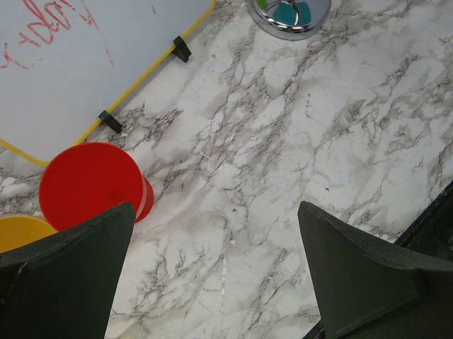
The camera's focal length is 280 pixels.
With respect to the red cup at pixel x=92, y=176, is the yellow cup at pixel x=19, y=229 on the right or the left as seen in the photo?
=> left
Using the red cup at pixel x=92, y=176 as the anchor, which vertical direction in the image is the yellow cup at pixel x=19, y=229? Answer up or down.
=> down
